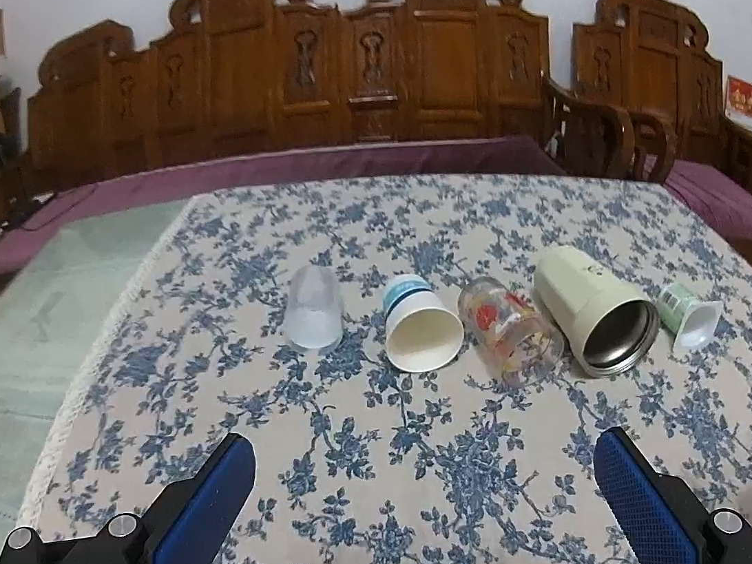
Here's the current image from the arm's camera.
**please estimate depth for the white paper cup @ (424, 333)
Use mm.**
380 millimeters or so.

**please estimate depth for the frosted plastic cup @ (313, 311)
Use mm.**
395 millimeters or so.

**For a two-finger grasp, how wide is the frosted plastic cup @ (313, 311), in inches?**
Close to 2.1 inches.

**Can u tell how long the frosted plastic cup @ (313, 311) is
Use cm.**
I'd put the frosted plastic cup @ (313, 311) at 8.8 centimeters.

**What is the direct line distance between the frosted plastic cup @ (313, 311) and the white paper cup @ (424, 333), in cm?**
Roughly 10.9 centimeters.

